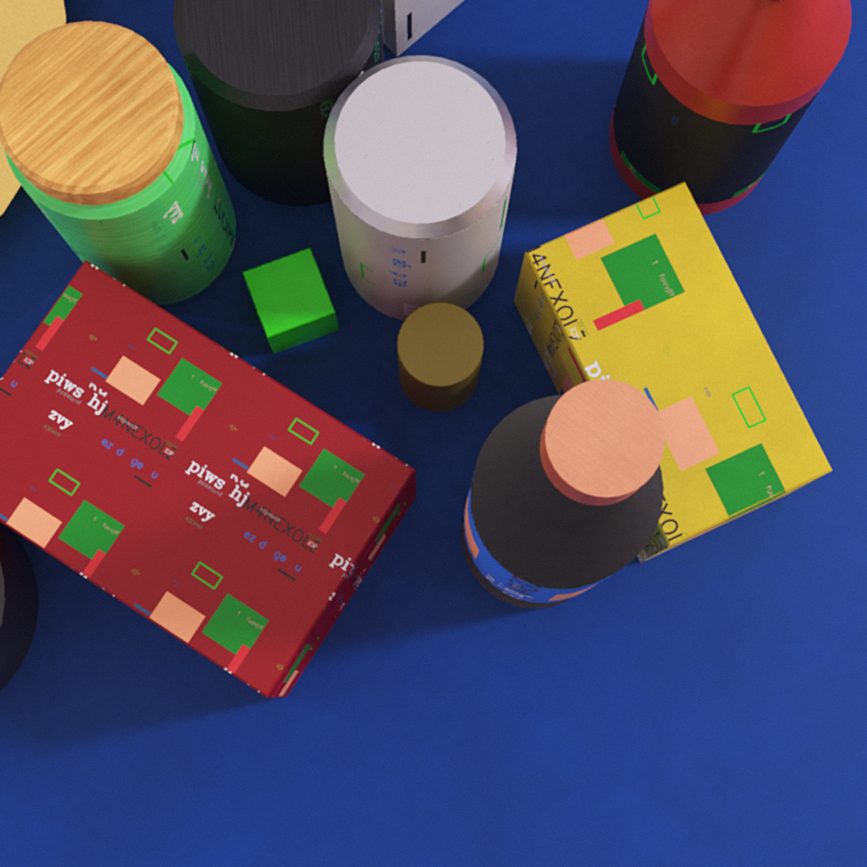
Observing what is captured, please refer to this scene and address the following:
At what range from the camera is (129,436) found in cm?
51.7

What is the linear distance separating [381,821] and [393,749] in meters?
0.03

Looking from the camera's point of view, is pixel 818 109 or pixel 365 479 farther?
pixel 818 109

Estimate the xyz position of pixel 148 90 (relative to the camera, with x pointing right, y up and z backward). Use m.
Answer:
(-0.094, 0.113, -0.476)

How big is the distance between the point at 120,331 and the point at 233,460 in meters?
0.06

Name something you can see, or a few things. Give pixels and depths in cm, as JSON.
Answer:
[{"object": "cube", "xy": [291, 300], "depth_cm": 57.5}, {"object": "can", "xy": [276, 83], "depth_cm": 50.5}]

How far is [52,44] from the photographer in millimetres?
478

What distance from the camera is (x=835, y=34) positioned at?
1.617 ft

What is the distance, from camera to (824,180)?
24.25 inches

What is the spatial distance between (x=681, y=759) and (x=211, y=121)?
31.1 centimetres

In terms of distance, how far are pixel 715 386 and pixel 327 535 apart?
5.97 inches

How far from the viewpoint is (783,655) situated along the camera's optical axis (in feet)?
1.91

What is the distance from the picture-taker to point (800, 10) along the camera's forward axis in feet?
1.55

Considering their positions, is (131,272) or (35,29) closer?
(131,272)

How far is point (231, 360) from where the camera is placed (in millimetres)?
523

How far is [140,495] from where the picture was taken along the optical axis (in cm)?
51.4

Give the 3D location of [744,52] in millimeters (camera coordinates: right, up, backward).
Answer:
(104, 128, -483)

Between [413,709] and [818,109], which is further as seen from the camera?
[818,109]
